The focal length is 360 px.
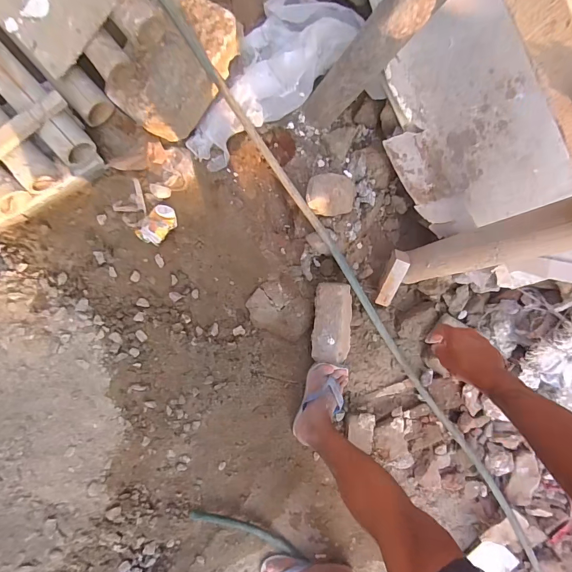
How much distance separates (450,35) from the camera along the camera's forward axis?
76.5cm

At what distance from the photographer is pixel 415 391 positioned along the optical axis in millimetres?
960

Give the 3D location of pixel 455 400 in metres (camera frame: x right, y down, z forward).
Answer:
(0.472, 0.320, 0.961)

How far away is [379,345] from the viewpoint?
38.34 inches

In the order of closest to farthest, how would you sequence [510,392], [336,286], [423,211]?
1. [510,392]
2. [423,211]
3. [336,286]

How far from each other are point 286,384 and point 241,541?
431 millimetres

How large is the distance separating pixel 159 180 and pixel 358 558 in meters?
1.20

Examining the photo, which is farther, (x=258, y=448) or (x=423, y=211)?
(x=258, y=448)

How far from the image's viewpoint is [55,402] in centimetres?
88.7

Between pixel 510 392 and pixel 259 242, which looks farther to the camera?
pixel 259 242

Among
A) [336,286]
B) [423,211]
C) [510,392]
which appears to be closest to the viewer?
[510,392]

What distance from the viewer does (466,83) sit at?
30.62 inches

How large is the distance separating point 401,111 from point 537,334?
58.5 centimetres

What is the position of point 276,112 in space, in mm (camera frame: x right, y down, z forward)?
(-22, -426, 939)

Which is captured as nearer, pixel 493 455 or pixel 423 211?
pixel 423 211

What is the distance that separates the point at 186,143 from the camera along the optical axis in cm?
95.0

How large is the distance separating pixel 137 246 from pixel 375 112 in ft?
2.28

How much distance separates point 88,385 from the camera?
2.973 ft

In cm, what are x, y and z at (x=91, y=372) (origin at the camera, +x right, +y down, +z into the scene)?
(-48.6, 22.2, 90.8)

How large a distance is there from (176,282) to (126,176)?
303 mm

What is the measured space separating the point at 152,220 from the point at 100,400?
470 millimetres

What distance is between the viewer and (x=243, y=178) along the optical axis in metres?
0.98

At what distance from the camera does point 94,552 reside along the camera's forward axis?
2.766 feet
